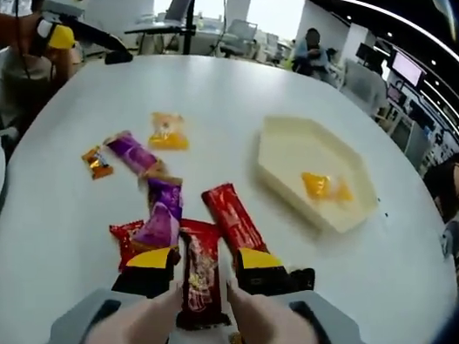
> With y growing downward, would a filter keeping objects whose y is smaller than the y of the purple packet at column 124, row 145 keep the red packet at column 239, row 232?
no
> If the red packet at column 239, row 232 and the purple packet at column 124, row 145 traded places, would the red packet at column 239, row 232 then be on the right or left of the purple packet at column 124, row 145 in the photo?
left
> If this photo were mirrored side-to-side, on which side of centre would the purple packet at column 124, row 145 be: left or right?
right
